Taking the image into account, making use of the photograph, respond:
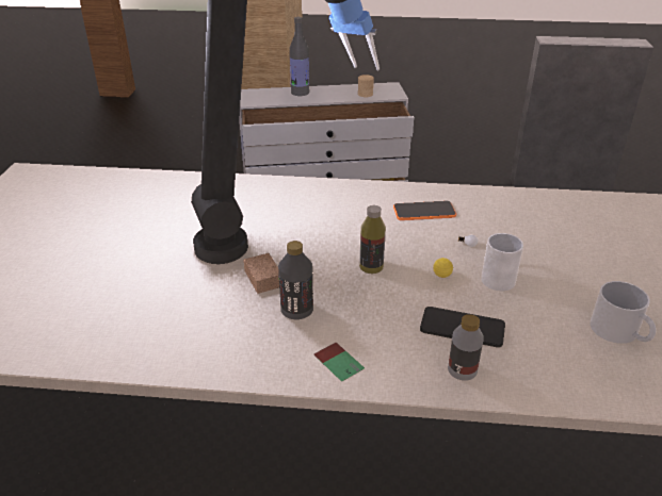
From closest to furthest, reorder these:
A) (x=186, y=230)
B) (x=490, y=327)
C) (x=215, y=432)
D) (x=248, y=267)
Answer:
(x=490, y=327) → (x=248, y=267) → (x=186, y=230) → (x=215, y=432)

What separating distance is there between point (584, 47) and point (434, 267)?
1668mm

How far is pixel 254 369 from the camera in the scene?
3.818 feet

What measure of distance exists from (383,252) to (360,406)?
1.251 feet

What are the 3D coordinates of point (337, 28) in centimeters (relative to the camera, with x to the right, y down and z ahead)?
(1.3, -43.3, 126.9)

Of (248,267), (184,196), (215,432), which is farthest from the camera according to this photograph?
(215,432)

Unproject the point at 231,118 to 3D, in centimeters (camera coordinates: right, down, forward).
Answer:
(-19.5, -25.5, 127.0)

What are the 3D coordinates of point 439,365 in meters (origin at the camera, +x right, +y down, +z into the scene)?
(0.198, 0.214, 1.173)

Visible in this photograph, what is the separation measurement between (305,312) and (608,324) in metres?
0.57

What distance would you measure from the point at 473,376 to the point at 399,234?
0.47 meters

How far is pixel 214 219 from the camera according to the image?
1362 mm

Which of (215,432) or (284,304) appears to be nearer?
(284,304)

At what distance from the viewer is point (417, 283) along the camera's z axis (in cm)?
136.8

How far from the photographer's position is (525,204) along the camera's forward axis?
163.1cm

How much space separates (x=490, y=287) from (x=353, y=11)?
2.039 ft

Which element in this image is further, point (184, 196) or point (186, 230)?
point (184, 196)

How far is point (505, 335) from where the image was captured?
1237 millimetres

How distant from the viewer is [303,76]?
2575 mm

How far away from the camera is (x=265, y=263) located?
1.37 metres

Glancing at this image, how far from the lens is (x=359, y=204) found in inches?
64.18

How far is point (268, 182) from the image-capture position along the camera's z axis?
1723mm

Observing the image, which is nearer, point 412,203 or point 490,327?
point 490,327

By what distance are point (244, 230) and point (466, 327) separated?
60.3 centimetres
